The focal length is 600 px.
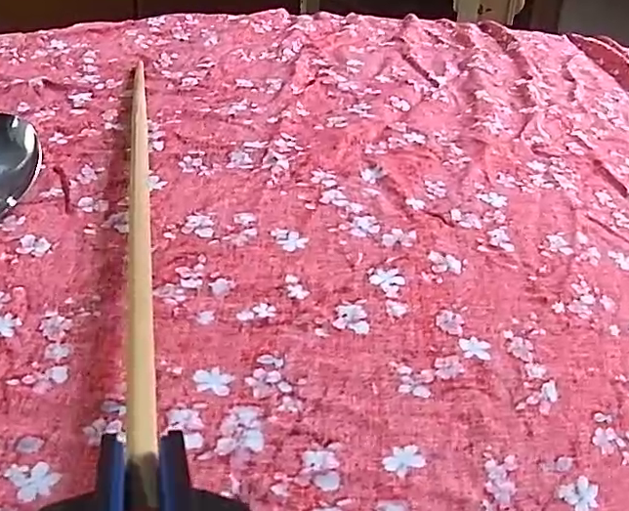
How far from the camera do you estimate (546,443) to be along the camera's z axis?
0.15 meters

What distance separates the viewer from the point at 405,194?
234 mm

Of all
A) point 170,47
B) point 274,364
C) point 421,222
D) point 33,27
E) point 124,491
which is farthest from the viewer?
point 33,27

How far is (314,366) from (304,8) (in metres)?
1.33

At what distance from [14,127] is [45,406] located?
121mm

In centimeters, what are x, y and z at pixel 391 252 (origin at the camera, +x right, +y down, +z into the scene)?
(2.6, -0.1, 20.5)

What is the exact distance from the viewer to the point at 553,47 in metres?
0.45

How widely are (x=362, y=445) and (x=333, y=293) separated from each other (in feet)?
0.18

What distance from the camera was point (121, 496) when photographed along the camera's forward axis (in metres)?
0.09

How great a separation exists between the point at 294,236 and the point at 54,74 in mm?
184

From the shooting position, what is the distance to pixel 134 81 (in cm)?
28.3

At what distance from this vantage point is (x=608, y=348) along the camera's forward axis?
0.605ft

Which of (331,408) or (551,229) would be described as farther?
(551,229)

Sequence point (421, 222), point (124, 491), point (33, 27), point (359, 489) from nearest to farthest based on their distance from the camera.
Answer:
point (124, 491) < point (359, 489) < point (421, 222) < point (33, 27)

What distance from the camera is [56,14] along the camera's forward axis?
1.22 m

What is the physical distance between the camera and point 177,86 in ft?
0.96

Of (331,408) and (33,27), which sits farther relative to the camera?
(33,27)

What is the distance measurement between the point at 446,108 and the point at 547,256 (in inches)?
4.68

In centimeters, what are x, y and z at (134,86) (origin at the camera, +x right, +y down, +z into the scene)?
(-8.4, -8.3, 27.5)

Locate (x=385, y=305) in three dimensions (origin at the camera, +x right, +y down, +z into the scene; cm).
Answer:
(2.2, 1.5, 18.5)

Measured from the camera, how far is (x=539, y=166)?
0.903ft

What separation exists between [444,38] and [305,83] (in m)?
0.16

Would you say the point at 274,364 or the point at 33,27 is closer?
the point at 274,364
